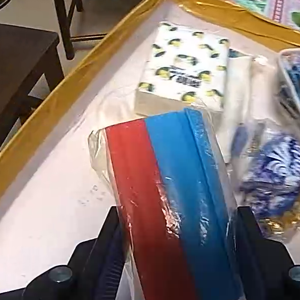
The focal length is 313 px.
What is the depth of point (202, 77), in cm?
19.2
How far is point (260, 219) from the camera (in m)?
0.179
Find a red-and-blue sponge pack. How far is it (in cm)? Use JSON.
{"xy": [172, 207], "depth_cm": 11.3}
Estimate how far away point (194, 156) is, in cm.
12.3
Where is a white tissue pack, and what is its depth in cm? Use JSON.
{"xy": [183, 68], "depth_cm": 19.2}
